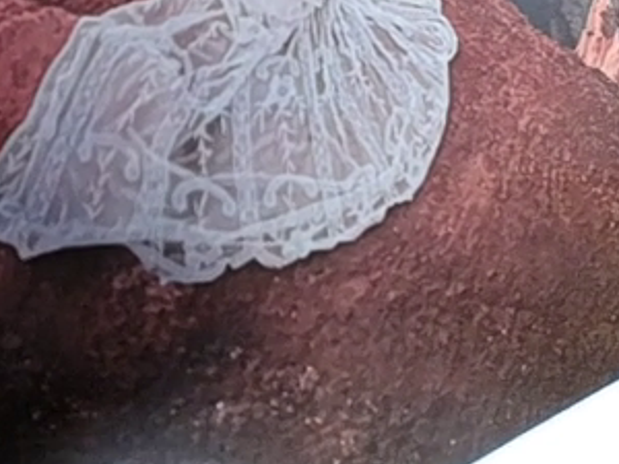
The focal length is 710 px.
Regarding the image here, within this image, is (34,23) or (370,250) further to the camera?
(370,250)

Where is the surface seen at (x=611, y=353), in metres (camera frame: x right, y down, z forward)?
(0.108, 0.045, 0.236)

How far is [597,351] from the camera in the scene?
0.744 feet

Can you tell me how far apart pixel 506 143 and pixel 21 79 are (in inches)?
4.99

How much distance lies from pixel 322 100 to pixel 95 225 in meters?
0.05

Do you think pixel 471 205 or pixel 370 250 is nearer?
pixel 370 250

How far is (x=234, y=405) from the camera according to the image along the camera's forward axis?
0.12 metres

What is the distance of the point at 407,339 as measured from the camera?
15.3 centimetres

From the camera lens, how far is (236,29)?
120 millimetres

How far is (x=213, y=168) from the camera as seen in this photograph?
11.7cm

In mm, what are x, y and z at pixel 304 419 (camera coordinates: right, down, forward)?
(0, 36, 133)

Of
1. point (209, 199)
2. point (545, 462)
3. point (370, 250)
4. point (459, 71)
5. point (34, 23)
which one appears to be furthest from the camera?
point (545, 462)

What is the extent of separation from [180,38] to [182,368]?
0.179ft

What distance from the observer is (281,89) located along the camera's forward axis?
127mm

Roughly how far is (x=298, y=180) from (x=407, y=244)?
0.03 meters

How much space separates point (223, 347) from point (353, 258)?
0.111 feet

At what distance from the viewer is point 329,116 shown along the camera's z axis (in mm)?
135

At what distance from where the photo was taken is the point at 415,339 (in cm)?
15.5

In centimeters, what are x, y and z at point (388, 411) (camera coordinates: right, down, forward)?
(1.8, 3.9, 15.0)

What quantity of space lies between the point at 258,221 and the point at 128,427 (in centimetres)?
4.2

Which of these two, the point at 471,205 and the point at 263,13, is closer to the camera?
the point at 263,13

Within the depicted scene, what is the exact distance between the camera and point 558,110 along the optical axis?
202 millimetres

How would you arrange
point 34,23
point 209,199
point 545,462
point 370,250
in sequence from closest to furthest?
point 34,23, point 209,199, point 370,250, point 545,462
